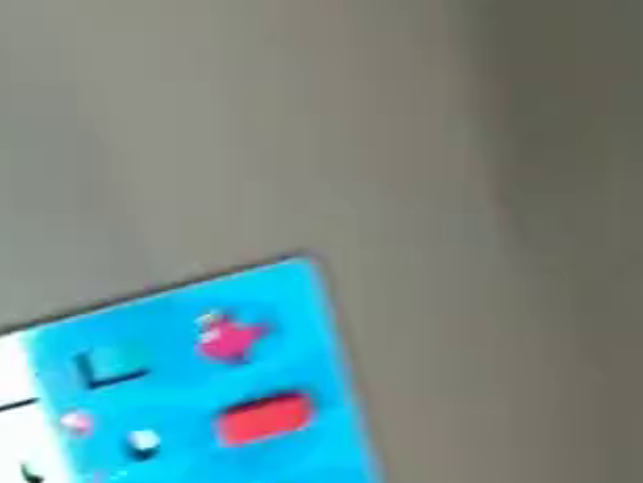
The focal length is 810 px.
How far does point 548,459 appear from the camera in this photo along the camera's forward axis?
30.0 centimetres

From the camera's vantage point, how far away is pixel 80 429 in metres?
0.31

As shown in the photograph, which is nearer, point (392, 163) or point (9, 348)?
point (392, 163)

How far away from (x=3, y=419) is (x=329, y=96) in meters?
0.17

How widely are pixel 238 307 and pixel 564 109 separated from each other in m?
0.14

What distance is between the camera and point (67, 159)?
295 mm

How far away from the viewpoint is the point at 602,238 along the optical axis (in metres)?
0.28

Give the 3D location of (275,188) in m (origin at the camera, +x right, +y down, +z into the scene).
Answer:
(-0.016, -0.019, 0.290)

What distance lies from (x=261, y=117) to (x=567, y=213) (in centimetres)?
11.4

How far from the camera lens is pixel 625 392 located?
0.29 meters

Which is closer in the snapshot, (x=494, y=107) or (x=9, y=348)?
(x=494, y=107)

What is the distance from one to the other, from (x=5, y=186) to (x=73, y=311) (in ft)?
0.17

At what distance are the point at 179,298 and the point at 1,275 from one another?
6.9 cm

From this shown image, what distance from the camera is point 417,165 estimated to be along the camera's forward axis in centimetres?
28.5

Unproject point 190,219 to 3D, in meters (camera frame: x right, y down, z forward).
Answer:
(-0.047, -0.008, 0.295)

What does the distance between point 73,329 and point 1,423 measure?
1.93 inches

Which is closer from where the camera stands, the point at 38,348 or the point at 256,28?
the point at 256,28

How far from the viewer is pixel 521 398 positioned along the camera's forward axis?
0.975 ft

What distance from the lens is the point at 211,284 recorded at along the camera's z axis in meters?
0.30

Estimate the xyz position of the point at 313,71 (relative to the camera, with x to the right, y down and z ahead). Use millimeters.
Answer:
(-3, -59, 282)

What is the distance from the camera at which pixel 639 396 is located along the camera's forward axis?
0.29 m
